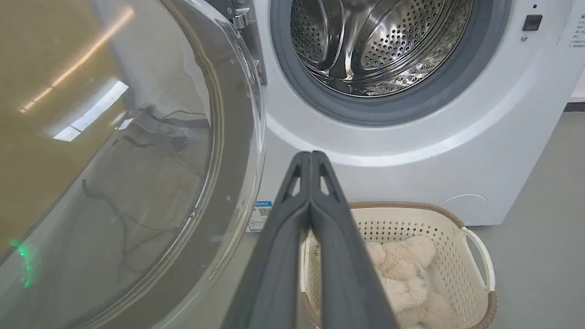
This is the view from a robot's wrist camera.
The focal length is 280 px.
How far away does pixel (x=571, y=42) sit from the point where this was shot (centimetres)? No need to be exact.
Answer: 33
How far is pixel (x=571, y=42) to pixel (x=400, y=148) (centimetres)? No need to be exact.
Answer: 29
How much distance separates the camera from pixel (x=385, y=213) (centimetres)? No need to be exact.
Answer: 56
From this vantage point, how far off is pixel (x=431, y=321) (centimetres)? No need to be exact.
Answer: 47
distance camera pixel (x=480, y=200)
Report lengths in centimetres. No need to be exact.
Answer: 55
How far does the camera sit from pixel (x=478, y=200) (centimetres)? No need to be exact.
Answer: 56
From where this photo was taken, how far away is pixel (x=400, y=263) (centimetres)? No need to be exact.
Answer: 49
Could you check if pixel (x=400, y=148) is closer to the camera than 20 centimeters? (yes/no)
Answer: No.
